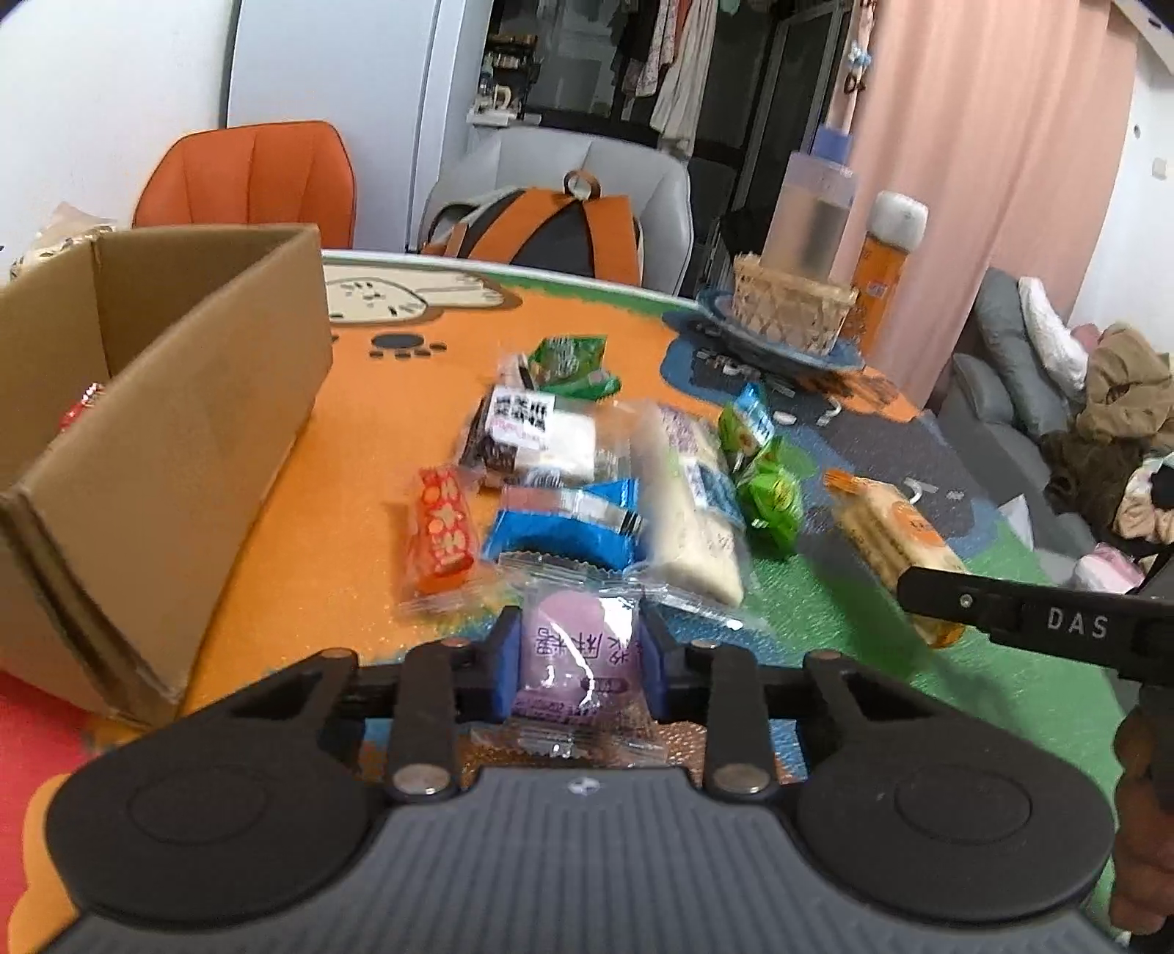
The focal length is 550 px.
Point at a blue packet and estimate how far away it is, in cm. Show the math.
Pixel: (588, 525)
Edge pixels: (497, 514), (641, 526)
Apparent span = sqrt((641 - 497)^2 + (526 - 514)^2) = 144 px
True span: about 5.7 cm
Depth = focal length * true span / apparent span = 550 * 5.7 / 144 = 21.8 cm
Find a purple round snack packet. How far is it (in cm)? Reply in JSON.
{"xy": [580, 650], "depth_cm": 13.5}
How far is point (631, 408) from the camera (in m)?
0.284
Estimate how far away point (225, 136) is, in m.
0.767
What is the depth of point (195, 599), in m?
0.130
